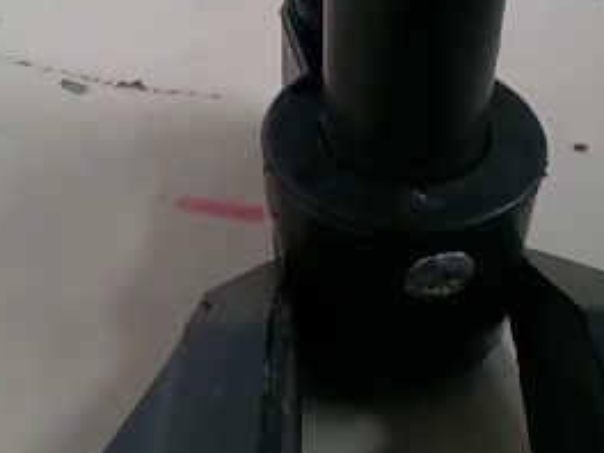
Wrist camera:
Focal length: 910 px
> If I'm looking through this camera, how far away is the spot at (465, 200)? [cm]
8.0 cm
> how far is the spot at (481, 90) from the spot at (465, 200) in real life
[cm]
1.0 cm
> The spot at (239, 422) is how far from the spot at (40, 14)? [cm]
9.5 cm
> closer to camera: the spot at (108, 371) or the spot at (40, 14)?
The spot at (108, 371)
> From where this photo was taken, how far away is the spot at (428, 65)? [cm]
7.2 cm
